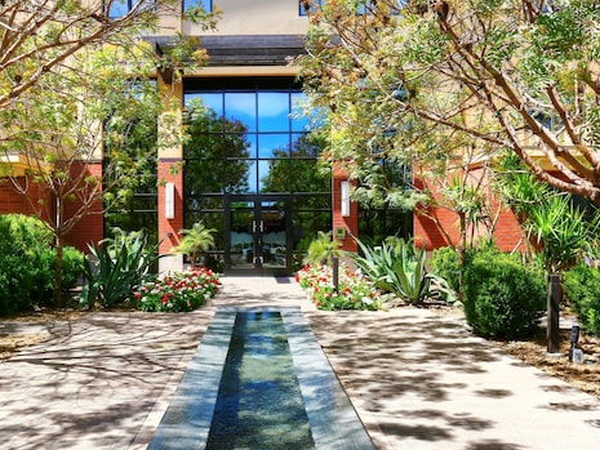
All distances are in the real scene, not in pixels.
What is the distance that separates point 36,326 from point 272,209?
11432mm

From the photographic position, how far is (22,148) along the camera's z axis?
10.6 meters

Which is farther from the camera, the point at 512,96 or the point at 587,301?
the point at 587,301

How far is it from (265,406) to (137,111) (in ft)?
24.9

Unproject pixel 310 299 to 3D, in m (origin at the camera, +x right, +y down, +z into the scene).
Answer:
(0.22, 1.71, 12.77)

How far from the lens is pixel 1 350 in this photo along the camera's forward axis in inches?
294

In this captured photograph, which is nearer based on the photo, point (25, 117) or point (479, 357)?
point (479, 357)

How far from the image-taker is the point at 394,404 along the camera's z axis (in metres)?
5.24

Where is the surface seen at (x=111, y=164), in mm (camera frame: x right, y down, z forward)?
(-4224, -1359, 12197)

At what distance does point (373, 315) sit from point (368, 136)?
11.3 ft

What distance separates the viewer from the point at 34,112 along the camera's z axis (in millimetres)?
10093

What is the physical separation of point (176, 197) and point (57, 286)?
26.9 feet

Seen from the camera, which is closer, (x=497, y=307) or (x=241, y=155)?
(x=497, y=307)

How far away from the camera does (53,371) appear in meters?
6.28

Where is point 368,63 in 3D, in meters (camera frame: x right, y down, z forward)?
(1.00, -2.38, 8.31)

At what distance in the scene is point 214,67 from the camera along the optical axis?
18.7m

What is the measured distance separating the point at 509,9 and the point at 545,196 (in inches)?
229

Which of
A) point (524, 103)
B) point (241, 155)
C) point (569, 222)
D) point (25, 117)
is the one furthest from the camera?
point (241, 155)

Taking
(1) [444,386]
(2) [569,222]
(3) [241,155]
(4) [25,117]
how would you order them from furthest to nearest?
(3) [241,155]
(2) [569,222]
(4) [25,117]
(1) [444,386]

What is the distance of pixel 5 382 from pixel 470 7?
267 inches

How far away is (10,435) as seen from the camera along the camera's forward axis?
4.28 metres

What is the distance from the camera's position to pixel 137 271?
11906 millimetres

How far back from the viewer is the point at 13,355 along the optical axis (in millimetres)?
7147
